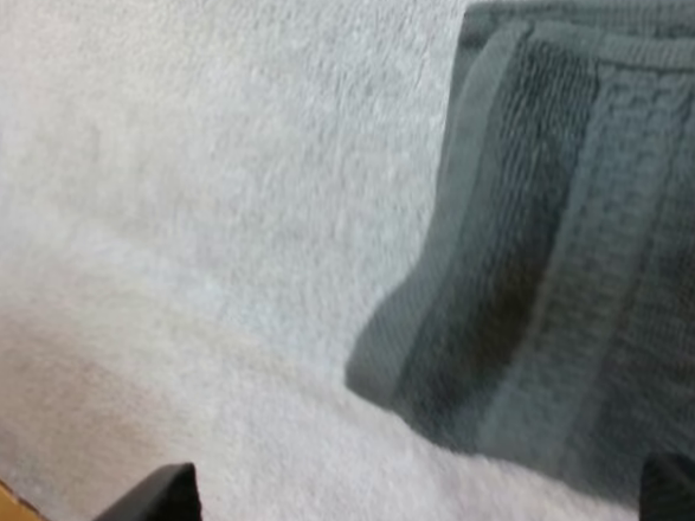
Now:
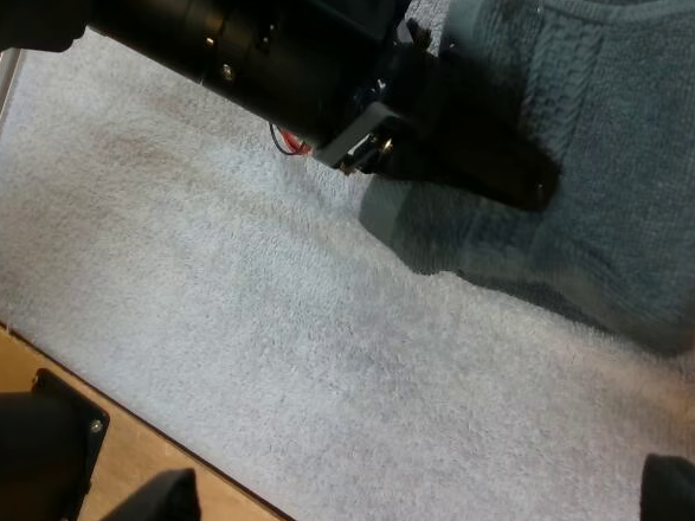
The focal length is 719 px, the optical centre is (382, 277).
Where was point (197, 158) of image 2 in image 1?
[182, 301]
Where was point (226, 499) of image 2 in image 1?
out of view
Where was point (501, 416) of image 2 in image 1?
out of view
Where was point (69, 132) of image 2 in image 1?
[40, 270]
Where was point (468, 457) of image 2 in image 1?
out of view
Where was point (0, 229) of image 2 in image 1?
out of view
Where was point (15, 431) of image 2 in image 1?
out of view
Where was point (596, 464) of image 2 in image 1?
out of view
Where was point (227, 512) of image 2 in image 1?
out of view
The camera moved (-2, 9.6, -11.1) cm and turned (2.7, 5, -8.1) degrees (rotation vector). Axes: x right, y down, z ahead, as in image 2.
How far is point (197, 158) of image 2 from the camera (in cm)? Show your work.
Match in image 1: (182, 301)
Lens distortion: small
With the camera's turn undone = (182, 301) rotated by (-2.7, -5, 8.1) degrees = (108, 302)
Parallax in y = 302 − 158 = 144 px
Pixels from centre = 302 − 277 = 25 px
Depth = (focal length × move down − pixels from centre × move ahead) ÷ parallax = (719 × 9.6 − 25 × (-11.1)) ÷ 144 = (6902.4 − (-277.5)) ÷ 144 = 7179.9 ÷ 144 = 49.9 cm
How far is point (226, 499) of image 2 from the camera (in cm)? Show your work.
Match in image 1: out of view, so can't triangulate
Estimated depth ≈ 46.2 cm
